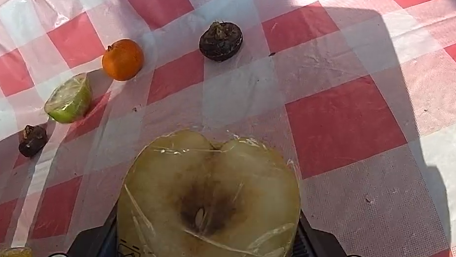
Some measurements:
Query: To drag the small orange fruit at column 121, row 60 away from the small dark brown fruit at column 219, row 42, should I pull it leftward in the picture?
Result: yes
Query: Which way in the image should the small orange fruit at column 121, row 60 be dragged so it ends up nearer the small dark brown fruit at column 219, row 42, right or left?
Result: right
